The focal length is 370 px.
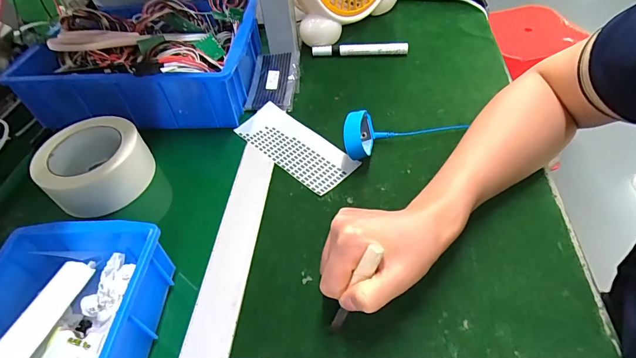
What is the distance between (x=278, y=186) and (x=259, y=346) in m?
0.169

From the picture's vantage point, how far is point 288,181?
0.418m

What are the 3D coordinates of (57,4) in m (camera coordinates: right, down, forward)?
(-0.442, -0.296, 0.632)

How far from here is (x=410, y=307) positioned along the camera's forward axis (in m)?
0.314

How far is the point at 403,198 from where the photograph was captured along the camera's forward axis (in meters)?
0.389

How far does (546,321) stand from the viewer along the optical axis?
0.971ft

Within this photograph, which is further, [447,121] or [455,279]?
[447,121]

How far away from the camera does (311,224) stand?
375 millimetres

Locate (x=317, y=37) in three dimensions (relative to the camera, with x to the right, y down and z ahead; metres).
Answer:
(0.000, -0.220, 0.581)

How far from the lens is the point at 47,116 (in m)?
0.486

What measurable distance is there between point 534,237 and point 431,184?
105 millimetres

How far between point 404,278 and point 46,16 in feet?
2.439

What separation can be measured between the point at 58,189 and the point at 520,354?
1.452ft

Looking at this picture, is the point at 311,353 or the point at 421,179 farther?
the point at 421,179

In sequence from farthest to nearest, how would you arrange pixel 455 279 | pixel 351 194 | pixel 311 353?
pixel 351 194 → pixel 455 279 → pixel 311 353

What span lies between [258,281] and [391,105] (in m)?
0.283

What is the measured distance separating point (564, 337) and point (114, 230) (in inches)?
14.67

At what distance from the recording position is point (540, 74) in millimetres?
384

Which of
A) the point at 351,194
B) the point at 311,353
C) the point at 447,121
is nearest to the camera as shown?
the point at 311,353

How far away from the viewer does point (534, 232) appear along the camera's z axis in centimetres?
34.8

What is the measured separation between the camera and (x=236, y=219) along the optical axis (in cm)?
39.1

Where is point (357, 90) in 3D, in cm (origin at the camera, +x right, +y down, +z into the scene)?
(5.4, -12.2, 51.4)

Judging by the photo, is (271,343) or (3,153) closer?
(271,343)
